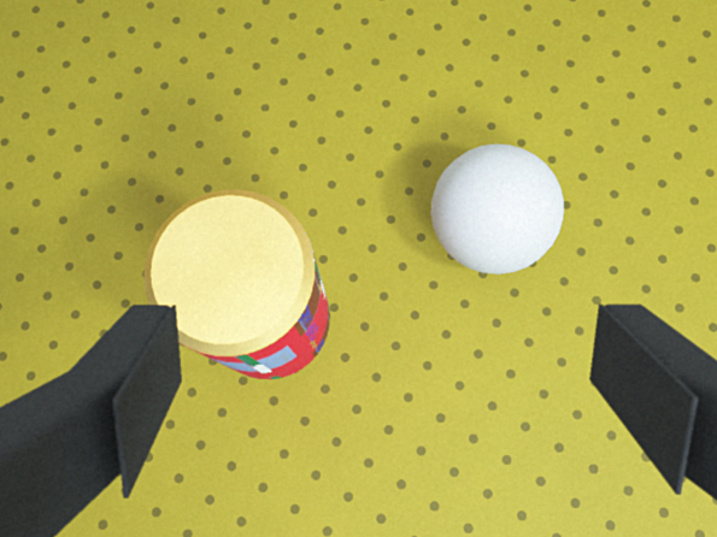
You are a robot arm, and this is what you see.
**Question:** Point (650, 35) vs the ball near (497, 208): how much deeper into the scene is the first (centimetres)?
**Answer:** 9.2 centimeters

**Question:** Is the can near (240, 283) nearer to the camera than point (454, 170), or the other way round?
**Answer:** The can near (240, 283)

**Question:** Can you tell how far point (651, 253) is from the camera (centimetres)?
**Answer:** 38.7 centimeters

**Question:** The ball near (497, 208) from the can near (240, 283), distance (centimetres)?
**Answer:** 13.2 centimeters

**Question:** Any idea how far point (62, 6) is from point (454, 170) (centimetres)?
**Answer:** 27.3 centimeters

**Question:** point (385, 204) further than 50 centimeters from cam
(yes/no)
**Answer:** No

